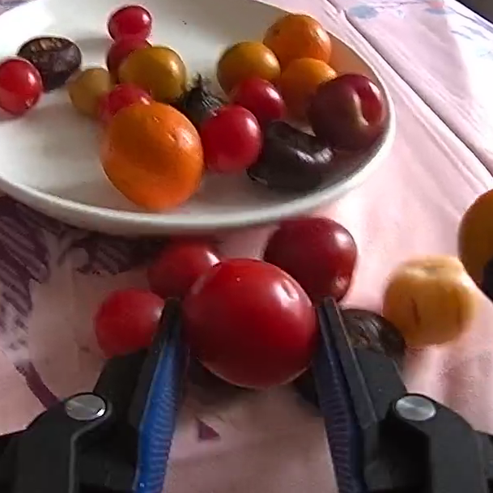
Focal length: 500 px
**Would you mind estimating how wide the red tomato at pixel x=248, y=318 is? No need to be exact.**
About 0.03 m, judging by the image.

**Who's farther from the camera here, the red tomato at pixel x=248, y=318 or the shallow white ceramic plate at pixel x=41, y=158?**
The shallow white ceramic plate is the farther one.

